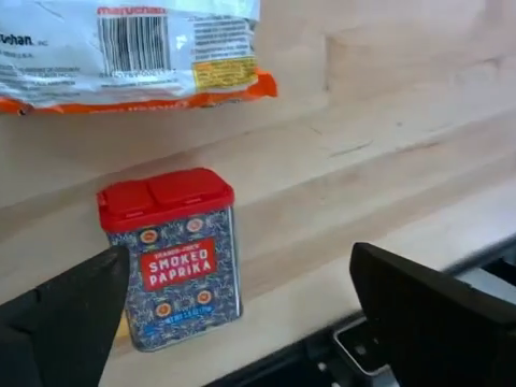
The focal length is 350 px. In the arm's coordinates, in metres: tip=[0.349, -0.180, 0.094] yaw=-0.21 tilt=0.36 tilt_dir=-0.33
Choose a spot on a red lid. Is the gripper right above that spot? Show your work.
Red lid: at (140, 203)
Going straight down, the gripper lands at: (179, 183)
Gap right in the picture ≈ -0.020 m
Gap up in the picture ≈ -0.005 m
Picture right, in the arm's axes = (cos(yaw), sin(yaw)) = (cos(-0.21), sin(-0.21)) = (0.978, -0.208)
Picture up, in the arm's axes = (-sin(yaw), cos(yaw)) = (0.208, 0.978)
Move = gap right × picture right + gap up × picture up = -0.020 × (0.978, -0.208) + (-0.005) × (0.208, 0.978) = (-0.021, -0.001) m
Target = tip + move = (0.349, -0.180) + (-0.021, -0.001) = (0.328, -0.181) m
Distance to move = √((-0.021)² + (-0.001)²) = 0.021 m
Lined up (within 0.02 m)? 0.021 ≥ 0.02, so no
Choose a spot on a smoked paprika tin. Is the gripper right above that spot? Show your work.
Smoked paprika tin: at (165, 213)
Going straight down, the gripper lands at: (179, 183)
Gap right in the picture ≈ -0.011 m
Gap up in the picture ≈ -0.009 m
Picture right, in the arm's axes = (cos(yaw), sin(yaw)) = (cos(-0.21), sin(-0.21)) = (0.978, -0.208)
Picture up, in the arm's axes = (-sin(yaw), cos(yaw)) = (0.208, 0.978)
Move = gap right × picture right + gap up × picture up = -0.011 × (0.978, -0.208) + (-0.009) × (0.208, 0.978) = (-0.013, -0.007) m
Target = tip + move = (0.349, -0.180) + (-0.013, -0.007) = (0.336, -0.187) m
Distance to move = √((-0.013)² + (-0.007)²) = 0.015 m
Lined up (within 0.02 m)? 0.015 < 0.02, so yes
